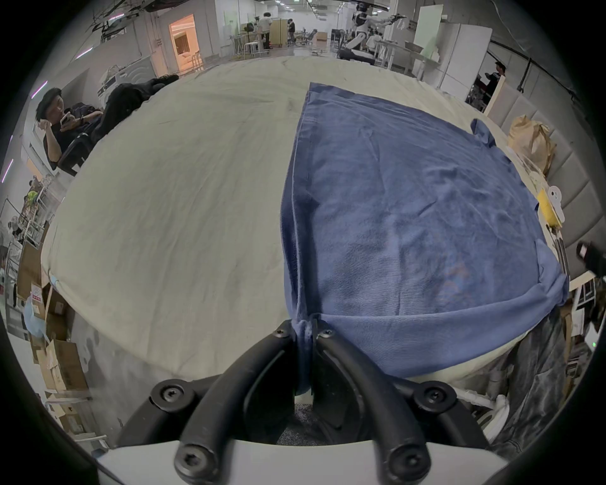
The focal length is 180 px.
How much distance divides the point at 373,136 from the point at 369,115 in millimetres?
78

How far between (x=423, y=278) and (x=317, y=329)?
0.100m

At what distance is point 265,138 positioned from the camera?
19.9cm

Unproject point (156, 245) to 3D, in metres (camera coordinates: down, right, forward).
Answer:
(0.002, -0.142, 0.136)

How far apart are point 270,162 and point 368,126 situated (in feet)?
0.539

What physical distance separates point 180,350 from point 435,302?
0.210 m

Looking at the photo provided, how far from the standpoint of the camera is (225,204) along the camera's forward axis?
0.155 metres

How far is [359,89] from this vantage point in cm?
31.1

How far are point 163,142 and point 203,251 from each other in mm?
248

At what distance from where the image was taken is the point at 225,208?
0.153 meters

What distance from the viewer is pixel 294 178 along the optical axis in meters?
0.166

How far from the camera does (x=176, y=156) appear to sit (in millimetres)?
191

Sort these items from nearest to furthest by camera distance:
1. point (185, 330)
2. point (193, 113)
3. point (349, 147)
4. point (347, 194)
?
point (185, 330) → point (347, 194) → point (349, 147) → point (193, 113)

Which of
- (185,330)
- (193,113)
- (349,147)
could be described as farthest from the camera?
(193,113)

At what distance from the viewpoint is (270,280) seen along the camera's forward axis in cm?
12.8

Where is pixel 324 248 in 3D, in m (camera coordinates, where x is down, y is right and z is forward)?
(0.004, 0.017, 0.137)

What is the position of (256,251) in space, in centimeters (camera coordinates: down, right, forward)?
(0.6, -3.6, 13.7)

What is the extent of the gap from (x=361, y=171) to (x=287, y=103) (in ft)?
0.668

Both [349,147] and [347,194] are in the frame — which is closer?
[347,194]

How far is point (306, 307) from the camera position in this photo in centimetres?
11.7

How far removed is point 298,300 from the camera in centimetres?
11.6

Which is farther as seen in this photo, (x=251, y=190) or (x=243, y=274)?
(x=251, y=190)
